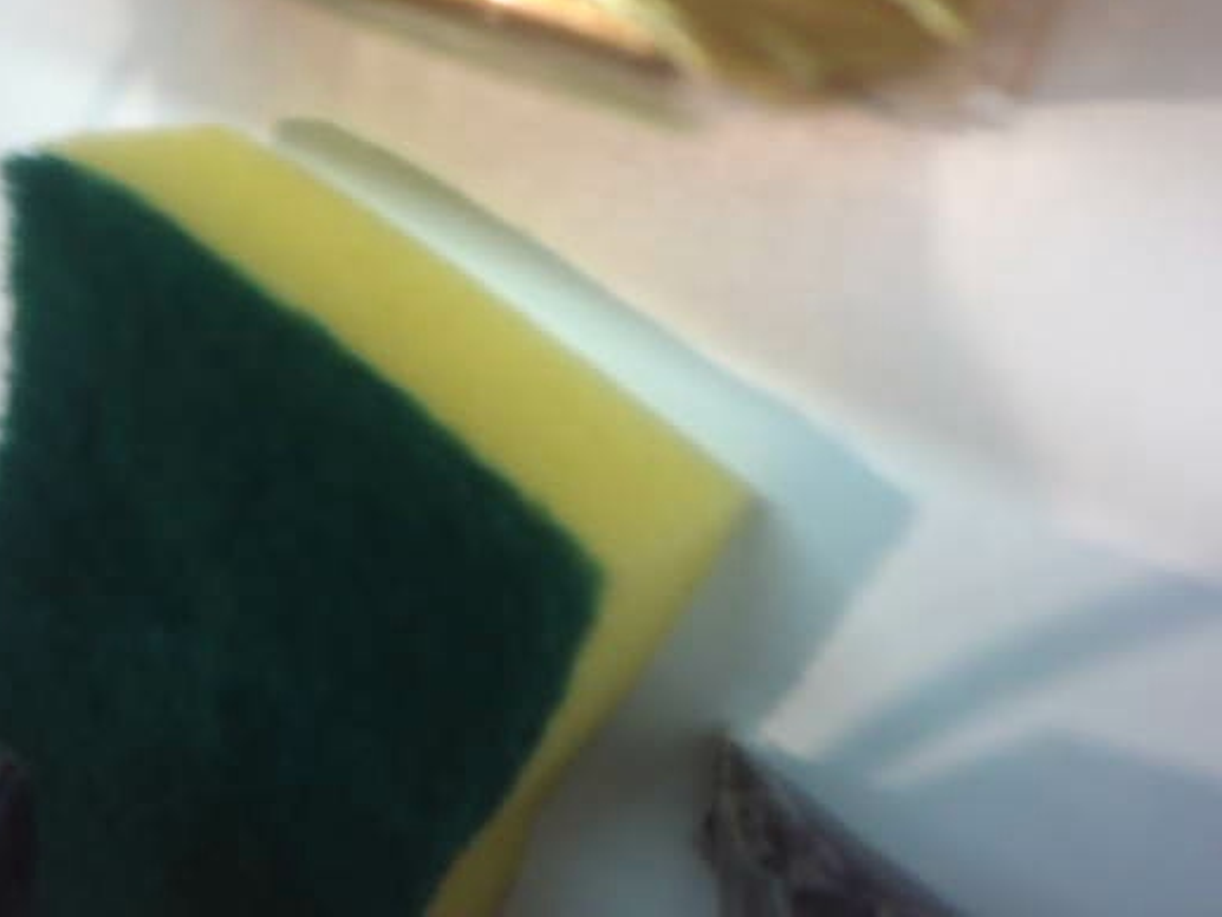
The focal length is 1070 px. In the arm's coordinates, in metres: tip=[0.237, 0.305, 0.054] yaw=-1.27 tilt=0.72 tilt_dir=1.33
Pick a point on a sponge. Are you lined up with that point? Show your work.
Sponge: pixel (256, 566)
Spot straight below the gripper: (378, 764)
Offset right in the image ≈ -0.014 m
Offset up in the image ≈ 0.016 m
Image right, in the arm's axes = (cos(yaw), sin(yaw)) = (cos(-1.27), sin(-1.27)) = (0.296, -0.955)
Image up, in the arm's axes = (-sin(yaw), cos(yaw)) = (0.955, 0.296)
Move = offset right * image right + offset up * image up = -0.014 * (0.296, -0.955) + 0.016 * (0.955, 0.296) = (0.011, 0.018) m
Goal = tip + move = (0.237, 0.305) + (0.011, 0.018) = (0.248, 0.323) m
Length of the move = sqrt(0.011^2 + 0.018^2) = 0.021 m
Lined up (within 0.02 m)? 0.021 >= 0.02, so no
